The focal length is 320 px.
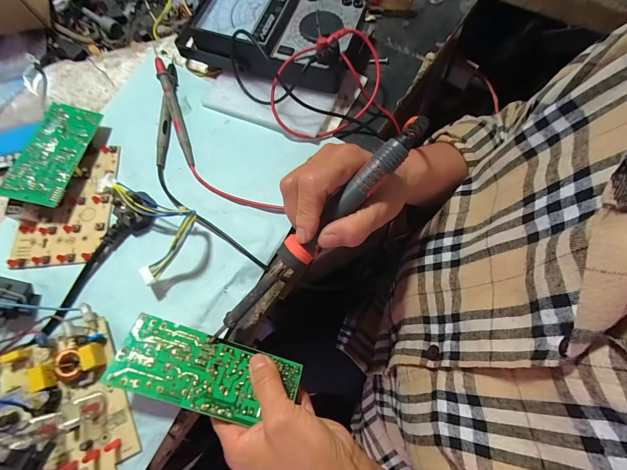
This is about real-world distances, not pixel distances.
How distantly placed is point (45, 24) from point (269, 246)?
0.376 m

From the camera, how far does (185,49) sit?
0.340 meters

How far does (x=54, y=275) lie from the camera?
0.962ft

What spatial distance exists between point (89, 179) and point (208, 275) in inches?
6.56

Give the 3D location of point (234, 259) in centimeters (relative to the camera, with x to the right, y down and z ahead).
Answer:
(-7.2, 2.2, 29.0)

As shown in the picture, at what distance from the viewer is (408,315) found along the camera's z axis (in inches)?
12.17

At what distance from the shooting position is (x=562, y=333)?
177mm

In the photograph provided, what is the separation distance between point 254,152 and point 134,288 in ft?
0.573

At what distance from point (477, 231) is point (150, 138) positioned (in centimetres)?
33.3

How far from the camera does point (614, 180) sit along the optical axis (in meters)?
0.144

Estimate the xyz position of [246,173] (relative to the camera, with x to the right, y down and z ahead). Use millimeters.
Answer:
(-69, -64, 324)

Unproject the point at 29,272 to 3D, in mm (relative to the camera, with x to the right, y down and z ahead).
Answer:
(-265, 35, 294)

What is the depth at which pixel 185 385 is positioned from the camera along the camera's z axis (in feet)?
0.785

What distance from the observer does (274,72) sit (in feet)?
1.106

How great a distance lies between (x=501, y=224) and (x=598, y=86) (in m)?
0.103

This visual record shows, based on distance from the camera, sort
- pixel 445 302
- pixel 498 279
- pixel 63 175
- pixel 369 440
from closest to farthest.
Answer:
pixel 498 279 → pixel 445 302 → pixel 63 175 → pixel 369 440

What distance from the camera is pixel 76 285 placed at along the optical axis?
0.941 feet

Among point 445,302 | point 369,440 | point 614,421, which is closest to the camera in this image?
point 614,421

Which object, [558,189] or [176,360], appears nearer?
[558,189]

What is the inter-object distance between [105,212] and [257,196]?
148 mm

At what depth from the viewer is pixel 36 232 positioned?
0.989ft

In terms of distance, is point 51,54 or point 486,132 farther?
point 51,54

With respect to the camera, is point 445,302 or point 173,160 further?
point 173,160
